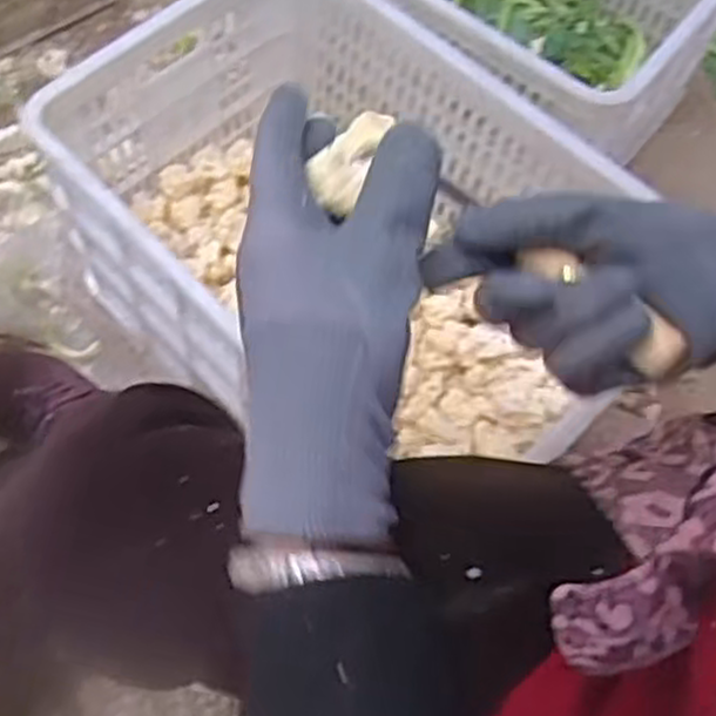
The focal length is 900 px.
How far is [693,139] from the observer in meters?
1.152

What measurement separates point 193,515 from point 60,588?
6.8cm

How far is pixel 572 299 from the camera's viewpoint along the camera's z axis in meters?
0.417

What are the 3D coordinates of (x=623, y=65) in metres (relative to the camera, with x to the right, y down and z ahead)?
(0.333, -0.376, 1.138)

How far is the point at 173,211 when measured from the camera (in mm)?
999

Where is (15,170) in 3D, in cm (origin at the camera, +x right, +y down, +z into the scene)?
(-44.5, -24.4, 110.9)

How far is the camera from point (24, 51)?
1.186 meters

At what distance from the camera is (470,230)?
43.4 centimetres

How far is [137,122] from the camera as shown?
0.922 meters

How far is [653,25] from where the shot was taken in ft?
3.752

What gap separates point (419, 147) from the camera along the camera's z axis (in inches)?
13.66

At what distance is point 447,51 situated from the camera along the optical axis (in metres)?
0.844

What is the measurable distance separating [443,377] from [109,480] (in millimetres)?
560

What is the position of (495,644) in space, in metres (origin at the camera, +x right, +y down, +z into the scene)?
(0.058, 0.123, 0.433)
